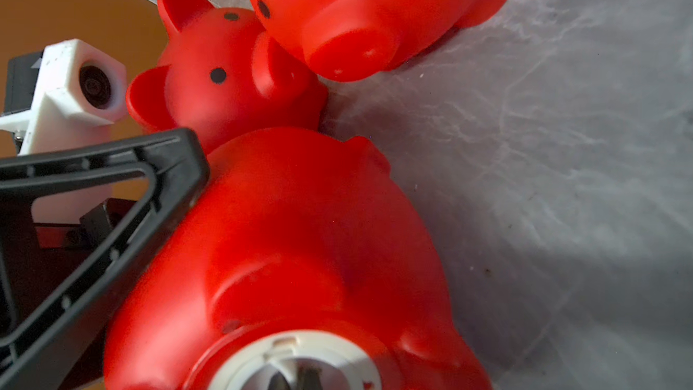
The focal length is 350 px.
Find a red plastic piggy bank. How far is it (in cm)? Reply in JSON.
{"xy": [225, 84], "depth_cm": 16.9}
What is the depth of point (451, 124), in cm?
14.7
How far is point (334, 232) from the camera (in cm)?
8.4
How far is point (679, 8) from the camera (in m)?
0.095
